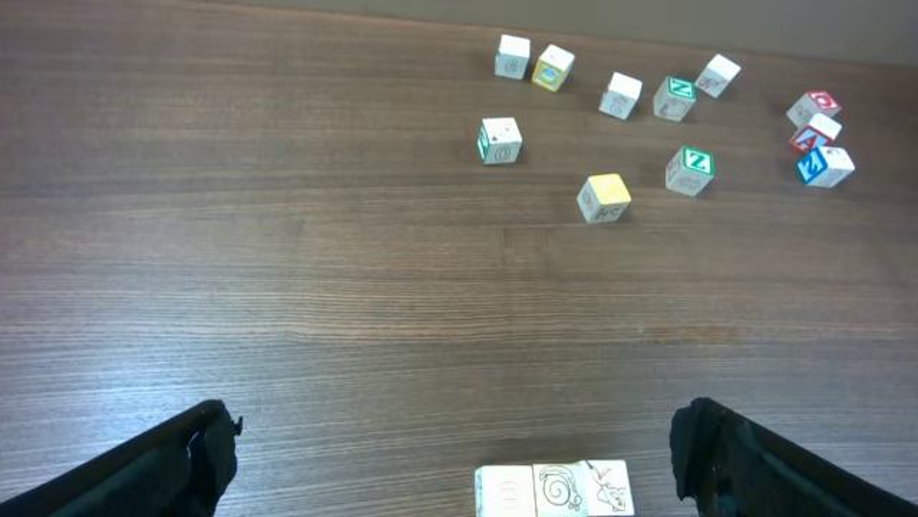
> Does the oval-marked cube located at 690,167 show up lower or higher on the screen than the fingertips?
Higher
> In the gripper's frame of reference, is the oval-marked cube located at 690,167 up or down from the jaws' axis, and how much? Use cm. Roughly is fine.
4 down
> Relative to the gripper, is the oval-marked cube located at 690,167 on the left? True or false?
False
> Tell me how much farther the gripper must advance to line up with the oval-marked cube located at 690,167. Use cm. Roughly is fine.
35
